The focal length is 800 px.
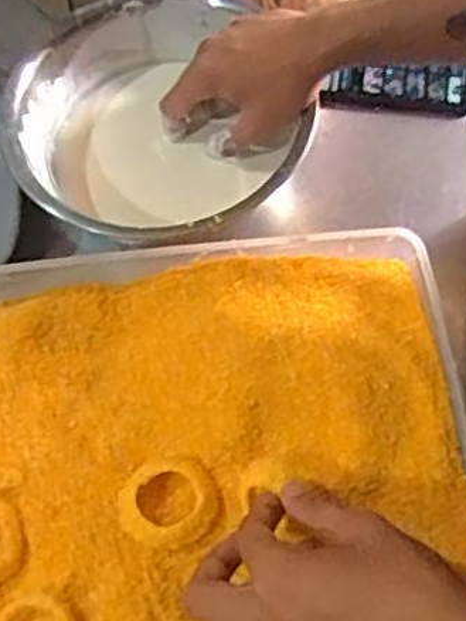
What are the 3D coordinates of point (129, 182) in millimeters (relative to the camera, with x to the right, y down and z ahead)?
(-85, -106, 657)

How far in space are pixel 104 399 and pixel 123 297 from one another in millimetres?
76

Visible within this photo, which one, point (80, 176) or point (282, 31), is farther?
point (80, 176)

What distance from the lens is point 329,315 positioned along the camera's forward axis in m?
0.550

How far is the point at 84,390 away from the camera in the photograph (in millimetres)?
578

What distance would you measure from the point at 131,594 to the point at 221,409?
0.125m

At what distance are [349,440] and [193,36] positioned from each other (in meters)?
0.377

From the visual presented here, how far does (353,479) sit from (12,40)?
0.483 metres

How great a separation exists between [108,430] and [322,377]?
0.491ft

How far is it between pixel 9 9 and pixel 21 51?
40 mm

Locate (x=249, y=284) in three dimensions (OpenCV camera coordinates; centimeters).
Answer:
(1.2, -1.9, 57.3)

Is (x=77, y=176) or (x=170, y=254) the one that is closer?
(x=170, y=254)

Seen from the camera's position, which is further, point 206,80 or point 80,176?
point 80,176

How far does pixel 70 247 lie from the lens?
643 mm

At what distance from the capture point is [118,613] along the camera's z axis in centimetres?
48.8

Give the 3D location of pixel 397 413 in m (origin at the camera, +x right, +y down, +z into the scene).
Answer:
(0.105, 0.065, 0.515)

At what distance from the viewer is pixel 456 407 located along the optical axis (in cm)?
51.4

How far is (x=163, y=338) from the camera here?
0.578 m

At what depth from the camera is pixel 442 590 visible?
1.199 ft

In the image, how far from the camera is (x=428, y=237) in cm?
63.8

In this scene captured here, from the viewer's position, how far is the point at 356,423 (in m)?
0.511
